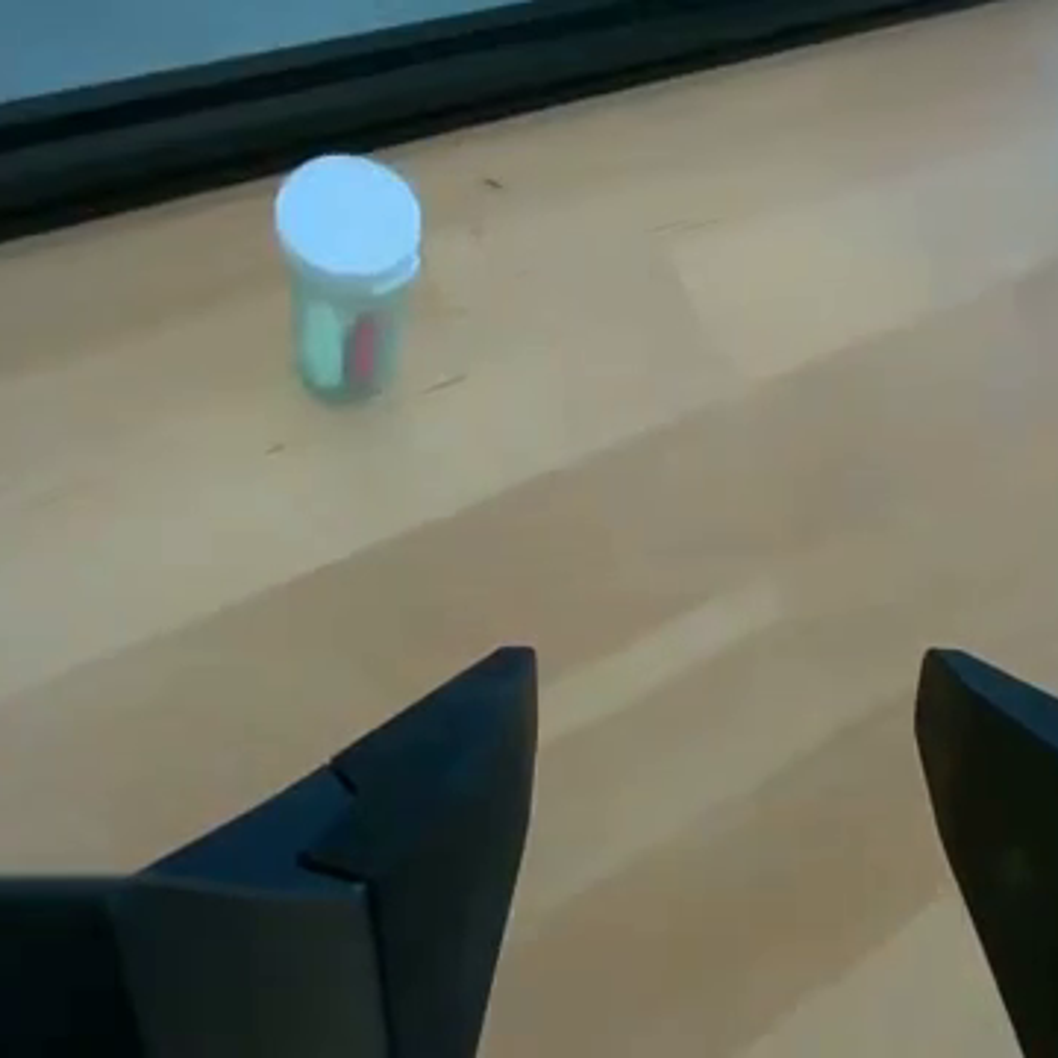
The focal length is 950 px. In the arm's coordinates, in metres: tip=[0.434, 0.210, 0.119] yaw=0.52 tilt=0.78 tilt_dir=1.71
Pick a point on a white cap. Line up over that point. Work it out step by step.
White cap: at (348, 210)
Going straight down, the gripper lands at: (505, 797)
Gap right in the picture: about -0.050 m
Gap up in the picture: about 0.100 m
Picture right, in the arm's axes = (cos(yaw), sin(yaw)) = (cos(0.52), sin(0.52)) = (0.868, 0.497)
Picture up, in the arm's axes = (-sin(yaw), cos(yaw)) = (-0.497, 0.868)
Move = gap right * picture right + gap up * picture up = -0.050 * (0.868, 0.497) + 0.100 * (-0.497, 0.868) = (-0.093, 0.062) m
New position = tip + move = (0.434, 0.210) + (-0.093, 0.062) = (0.341, 0.272) m
Distance to move = sqrt((-0.093)^2 + 0.062^2) = 0.112 m
Lined up already (within 0.02 m)? 0.112 >= 0.02, so no
